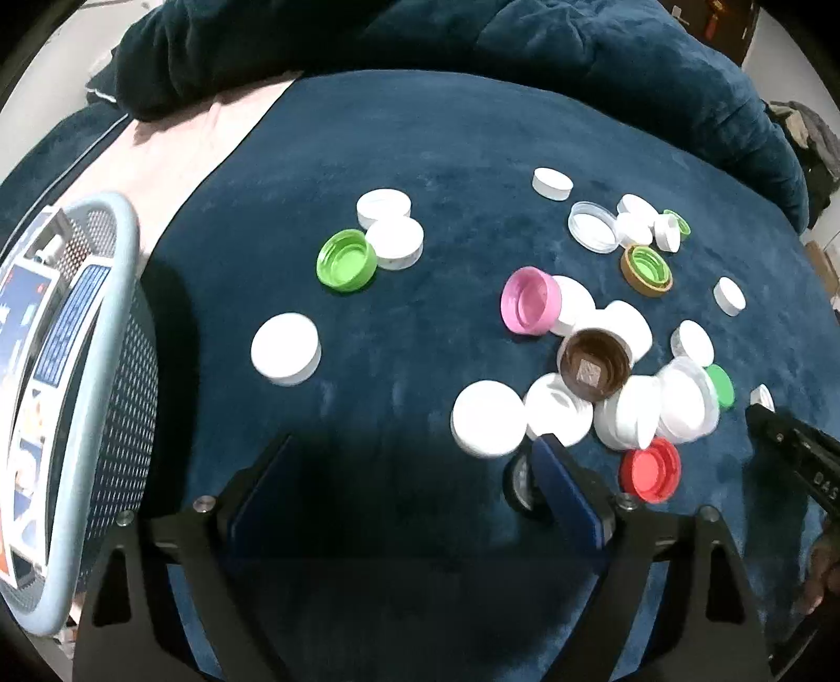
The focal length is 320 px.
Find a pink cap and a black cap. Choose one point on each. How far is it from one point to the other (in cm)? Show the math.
Pink cap: at (528, 307), depth ≈ 13.9 cm
Black cap: at (517, 480), depth ≈ 10.8 cm
Offset across the image ≈ 6.8 cm
Depth offset = 13.9 - 10.8 = 3.1 cm
Total distance = sqrt(offset across the image^2 + depth offset^2) = sqrt(6.8^2 + 3.1^2) = 7.5 cm
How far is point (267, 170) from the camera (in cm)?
21.0
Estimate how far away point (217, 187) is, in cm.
20.2
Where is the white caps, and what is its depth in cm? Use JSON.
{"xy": [489, 417], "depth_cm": 11.8}
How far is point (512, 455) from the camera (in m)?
0.120
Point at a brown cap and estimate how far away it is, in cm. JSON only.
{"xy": [594, 365], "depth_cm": 11.9}
